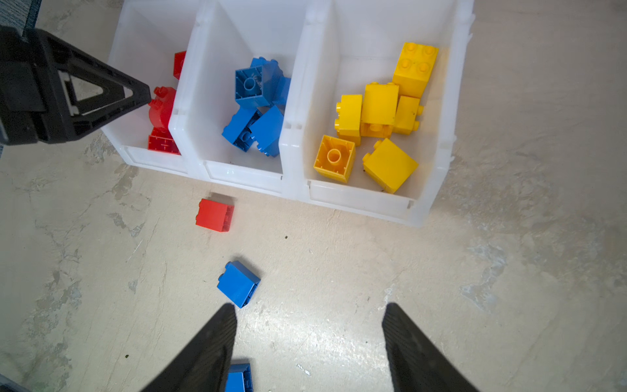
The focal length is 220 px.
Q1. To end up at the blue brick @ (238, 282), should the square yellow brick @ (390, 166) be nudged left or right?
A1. left

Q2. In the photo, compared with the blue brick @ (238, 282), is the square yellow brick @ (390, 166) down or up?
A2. up

